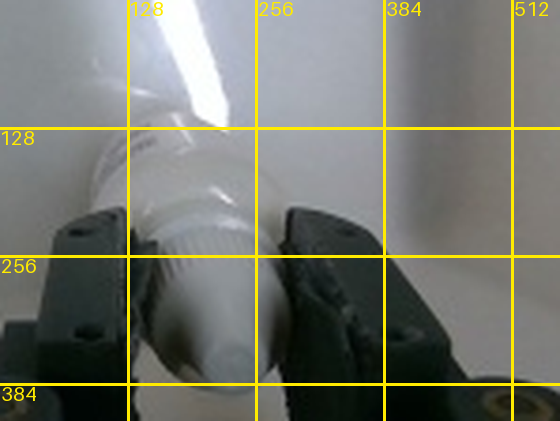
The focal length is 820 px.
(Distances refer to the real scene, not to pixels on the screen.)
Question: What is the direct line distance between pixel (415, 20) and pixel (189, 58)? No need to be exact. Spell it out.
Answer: five centimetres

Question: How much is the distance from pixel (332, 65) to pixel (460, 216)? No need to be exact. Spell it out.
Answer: four centimetres

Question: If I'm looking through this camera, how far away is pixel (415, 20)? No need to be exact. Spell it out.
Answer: eighteen centimetres

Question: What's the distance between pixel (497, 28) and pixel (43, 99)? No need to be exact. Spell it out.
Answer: nine centimetres

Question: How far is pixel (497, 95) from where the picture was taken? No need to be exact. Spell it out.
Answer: eighteen centimetres

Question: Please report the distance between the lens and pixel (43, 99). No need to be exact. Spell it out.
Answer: sixteen centimetres

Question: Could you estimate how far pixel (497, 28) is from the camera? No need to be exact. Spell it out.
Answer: eighteen centimetres

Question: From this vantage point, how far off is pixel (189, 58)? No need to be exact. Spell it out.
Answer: seventeen centimetres

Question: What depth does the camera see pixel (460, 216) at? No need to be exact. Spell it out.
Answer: nineteen centimetres

